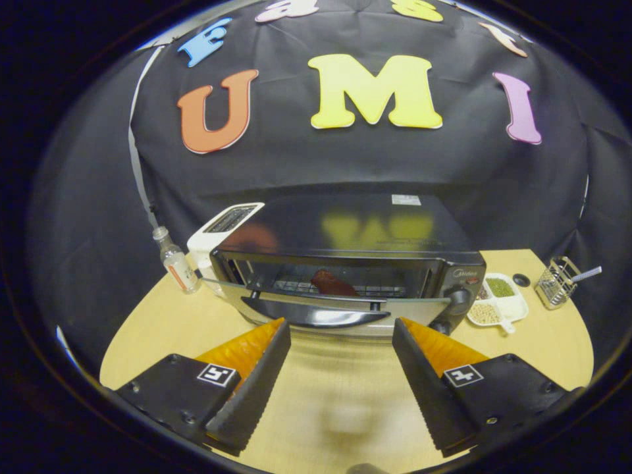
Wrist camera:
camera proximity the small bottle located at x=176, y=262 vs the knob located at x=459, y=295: The knob
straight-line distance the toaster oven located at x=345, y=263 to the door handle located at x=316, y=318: 2.8 inches
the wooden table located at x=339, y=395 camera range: 8.1 inches
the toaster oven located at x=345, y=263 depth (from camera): 8.1 inches
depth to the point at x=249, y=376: 2.9 inches
